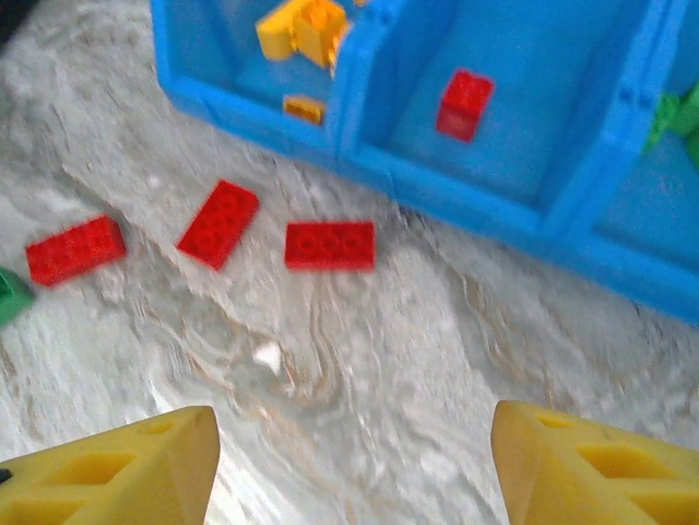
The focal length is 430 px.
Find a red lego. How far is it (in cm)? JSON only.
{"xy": [229, 210], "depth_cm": 31.8}
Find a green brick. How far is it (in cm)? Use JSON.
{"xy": [15, 294], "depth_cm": 30.5}
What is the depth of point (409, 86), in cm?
34.6
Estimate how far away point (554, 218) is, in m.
0.25
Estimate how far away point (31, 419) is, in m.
0.29
